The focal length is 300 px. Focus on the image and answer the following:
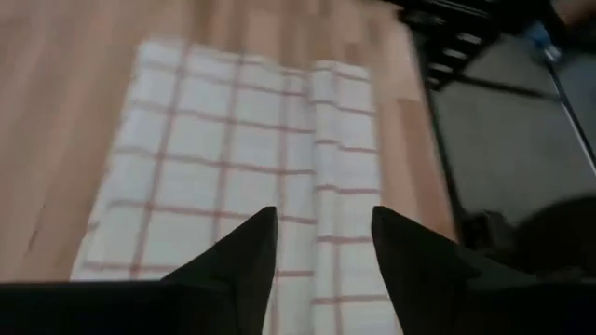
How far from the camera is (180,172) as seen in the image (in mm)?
325

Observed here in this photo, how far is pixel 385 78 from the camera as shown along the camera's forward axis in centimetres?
48.1

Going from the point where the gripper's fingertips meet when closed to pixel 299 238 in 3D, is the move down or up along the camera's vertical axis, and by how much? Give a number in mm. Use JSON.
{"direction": "down", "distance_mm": 55}

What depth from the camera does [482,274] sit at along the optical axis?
0.197ft

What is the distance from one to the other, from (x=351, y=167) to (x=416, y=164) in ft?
0.336

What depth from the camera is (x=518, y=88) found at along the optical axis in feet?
6.470

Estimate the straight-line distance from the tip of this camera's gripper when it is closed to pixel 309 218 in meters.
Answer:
0.237

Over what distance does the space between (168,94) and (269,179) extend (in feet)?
0.527

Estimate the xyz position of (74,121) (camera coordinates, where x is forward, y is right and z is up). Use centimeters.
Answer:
(31.6, -24.0, 5.3)

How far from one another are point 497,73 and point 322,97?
2.085 m

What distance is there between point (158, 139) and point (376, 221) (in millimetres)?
301

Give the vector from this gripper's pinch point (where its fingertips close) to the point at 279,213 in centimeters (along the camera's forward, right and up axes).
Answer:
(22.7, -3.3, -2.8)

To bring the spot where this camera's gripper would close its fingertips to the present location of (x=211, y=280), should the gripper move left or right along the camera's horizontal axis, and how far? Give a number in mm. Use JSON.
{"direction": "left", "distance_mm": 27}

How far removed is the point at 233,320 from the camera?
5.7cm

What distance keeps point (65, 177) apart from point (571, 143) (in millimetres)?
2476

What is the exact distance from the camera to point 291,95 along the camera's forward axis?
413 mm

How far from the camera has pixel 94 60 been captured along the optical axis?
0.355m

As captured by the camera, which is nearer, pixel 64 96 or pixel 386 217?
pixel 386 217

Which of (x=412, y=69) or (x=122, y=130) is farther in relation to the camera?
(x=412, y=69)

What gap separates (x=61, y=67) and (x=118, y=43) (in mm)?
70

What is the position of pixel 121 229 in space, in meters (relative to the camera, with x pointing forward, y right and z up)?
(0.285, -0.171, -0.056)

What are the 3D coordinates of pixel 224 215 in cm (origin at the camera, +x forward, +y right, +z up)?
(31.9, -8.0, -4.7)

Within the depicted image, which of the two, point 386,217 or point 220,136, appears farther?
point 220,136

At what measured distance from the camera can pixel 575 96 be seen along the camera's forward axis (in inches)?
81.13

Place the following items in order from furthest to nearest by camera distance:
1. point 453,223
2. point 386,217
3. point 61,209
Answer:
point 453,223 → point 61,209 → point 386,217

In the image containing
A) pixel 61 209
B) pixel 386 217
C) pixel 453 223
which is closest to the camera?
pixel 386 217

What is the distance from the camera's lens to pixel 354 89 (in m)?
0.451
